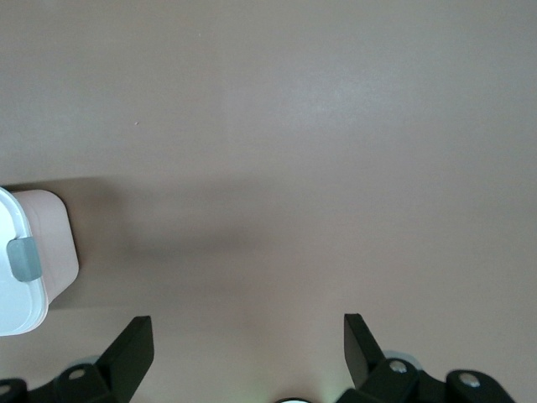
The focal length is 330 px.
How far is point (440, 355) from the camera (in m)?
0.66
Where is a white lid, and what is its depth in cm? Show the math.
Location: (23, 294)
Edges: (23, 212), (23, 332)
Span in pixels = 332 - 212 = 120 px
True span ≈ 18.9 cm
Depth = focal length · true span / span in pixels = 330 · 18.9 / 120 = 52.0 cm
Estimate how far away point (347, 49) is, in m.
0.54
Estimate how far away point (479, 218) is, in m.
0.59
